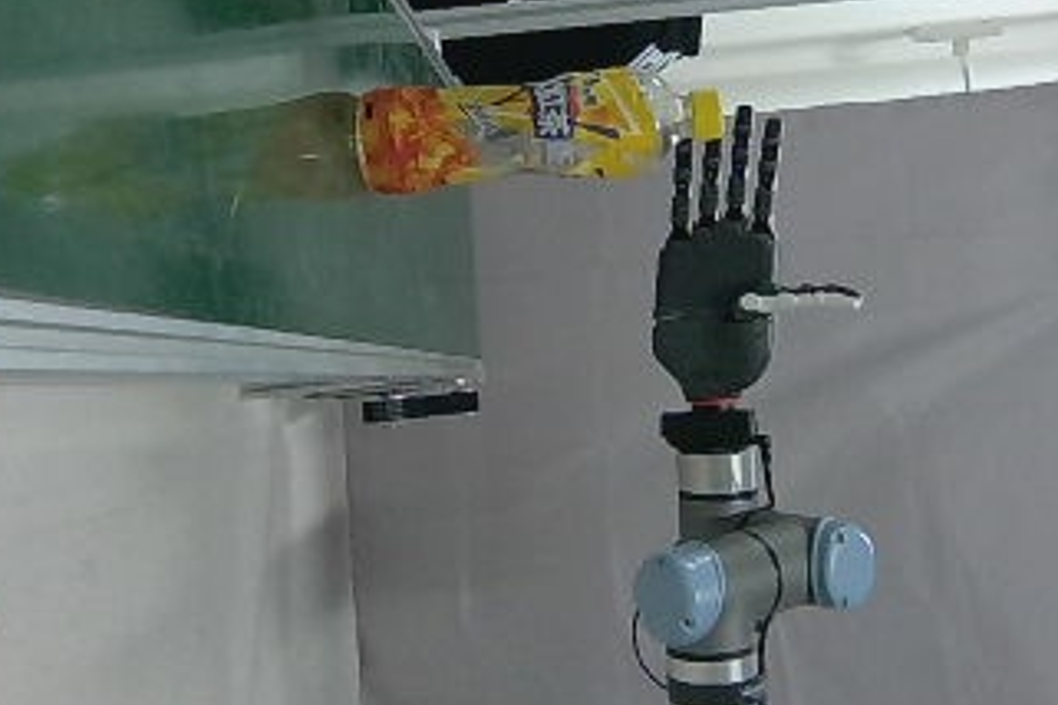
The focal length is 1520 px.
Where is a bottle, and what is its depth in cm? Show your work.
Position in the image: (588, 123)
Edge pixels: (535, 85), (542, 170)
Apparent size = √((542 − 535)² + (170 − 85)²) = 85 px
Actual size ≈ 5.7 cm
Distance from the camera = focal length × actual size ÷ apparent size = 1520 × 5.7 ÷ 85 = 101.9 cm
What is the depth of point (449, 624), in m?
1.749
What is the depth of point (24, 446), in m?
0.881
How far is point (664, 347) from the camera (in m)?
1.430
